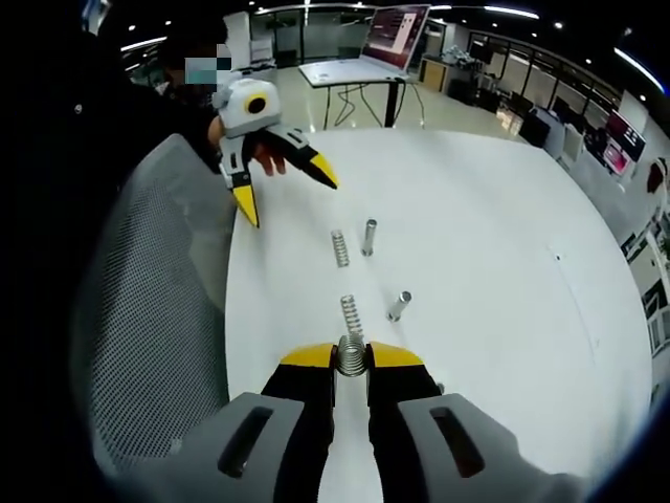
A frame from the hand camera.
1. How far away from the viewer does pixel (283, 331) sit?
Depth: 23.6 centimeters.
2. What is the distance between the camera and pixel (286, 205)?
Close to 35.8 centimeters.
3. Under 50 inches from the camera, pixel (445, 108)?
nope
